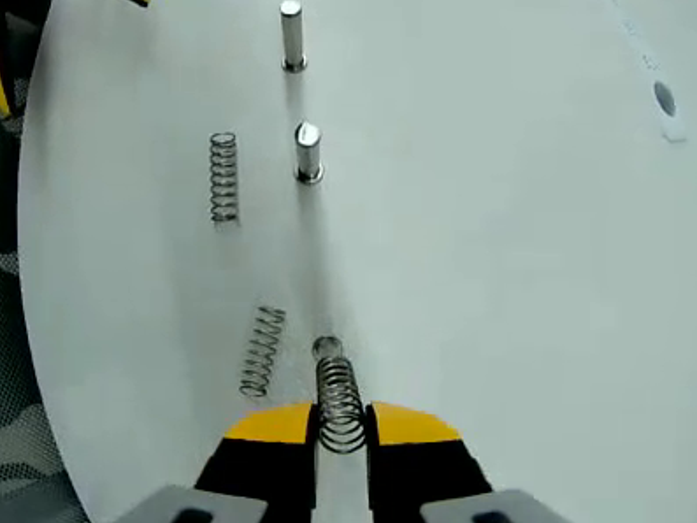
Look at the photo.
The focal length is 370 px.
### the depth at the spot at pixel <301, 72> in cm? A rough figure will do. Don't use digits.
twenty-one centimetres

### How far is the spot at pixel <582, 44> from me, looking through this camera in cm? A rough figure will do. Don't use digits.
twenty-four centimetres

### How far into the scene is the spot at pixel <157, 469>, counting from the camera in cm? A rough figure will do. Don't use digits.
nineteen centimetres

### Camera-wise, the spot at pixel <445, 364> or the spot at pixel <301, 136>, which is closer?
the spot at pixel <301, 136>

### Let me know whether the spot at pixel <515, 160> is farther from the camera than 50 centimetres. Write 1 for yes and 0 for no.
0

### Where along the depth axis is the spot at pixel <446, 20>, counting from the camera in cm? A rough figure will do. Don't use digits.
twenty-three centimetres

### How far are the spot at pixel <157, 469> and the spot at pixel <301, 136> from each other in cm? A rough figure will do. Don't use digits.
twenty-two centimetres

